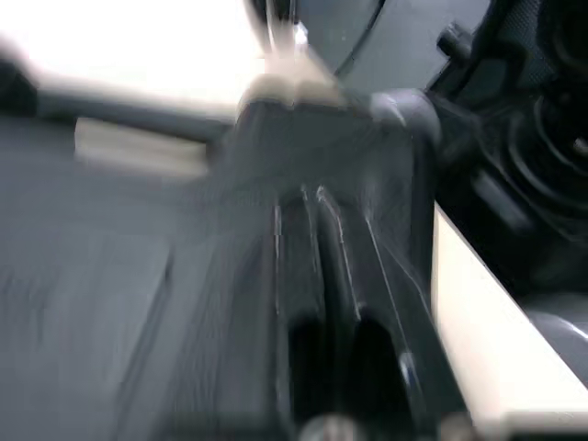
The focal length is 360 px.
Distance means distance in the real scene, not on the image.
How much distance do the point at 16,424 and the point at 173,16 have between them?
0.827 feet

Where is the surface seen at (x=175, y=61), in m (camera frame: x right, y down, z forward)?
(-0.074, -0.099, 0.224)

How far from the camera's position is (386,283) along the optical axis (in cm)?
6.1

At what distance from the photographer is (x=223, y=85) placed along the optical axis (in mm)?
210

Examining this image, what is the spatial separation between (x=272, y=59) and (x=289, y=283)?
20.1 cm

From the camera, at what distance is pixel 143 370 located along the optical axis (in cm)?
9.6

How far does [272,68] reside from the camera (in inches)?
8.64

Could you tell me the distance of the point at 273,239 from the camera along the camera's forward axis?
2.67 inches

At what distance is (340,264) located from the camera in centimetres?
6.3

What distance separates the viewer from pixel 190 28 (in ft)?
0.799

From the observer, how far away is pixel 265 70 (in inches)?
8.60

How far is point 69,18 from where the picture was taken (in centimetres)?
25.0

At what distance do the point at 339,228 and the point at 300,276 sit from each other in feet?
0.049

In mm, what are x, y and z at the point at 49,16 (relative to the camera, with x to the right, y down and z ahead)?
(-174, -143, 252)

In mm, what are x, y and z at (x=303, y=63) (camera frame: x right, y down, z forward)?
(6, -96, 222)

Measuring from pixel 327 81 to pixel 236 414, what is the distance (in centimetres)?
19.6
